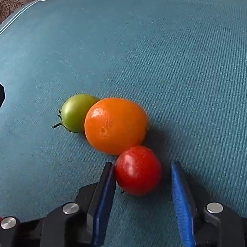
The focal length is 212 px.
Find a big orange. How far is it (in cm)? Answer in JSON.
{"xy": [115, 125], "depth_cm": 12.4}
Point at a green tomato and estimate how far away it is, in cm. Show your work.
Location: (75, 112)
Opposite edges: (67, 130), (85, 93)
Apparent size = √((85 − 67)² + (130 − 93)²) = 41 px
True size ≈ 3.0 cm
Depth = focal length × true size / apparent size = 212 × 3.0 / 41 = 15.5 cm
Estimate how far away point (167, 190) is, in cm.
12.4
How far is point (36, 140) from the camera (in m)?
0.164
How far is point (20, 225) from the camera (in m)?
0.066
